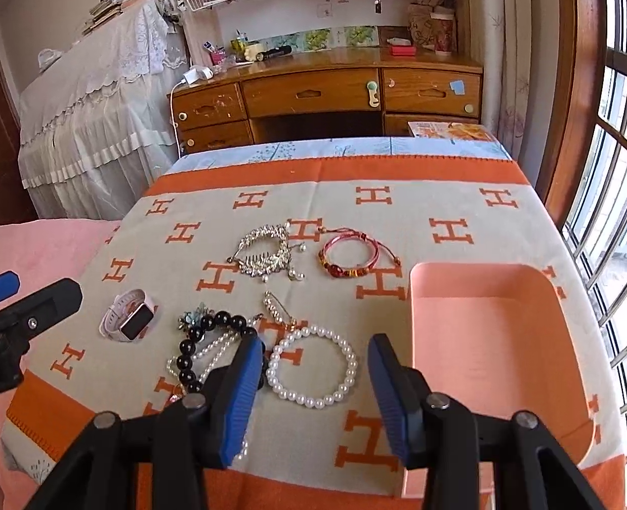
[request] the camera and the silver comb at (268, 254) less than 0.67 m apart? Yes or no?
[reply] Yes
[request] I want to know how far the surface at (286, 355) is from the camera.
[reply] 0.250 m
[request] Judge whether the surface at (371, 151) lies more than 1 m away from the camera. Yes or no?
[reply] No
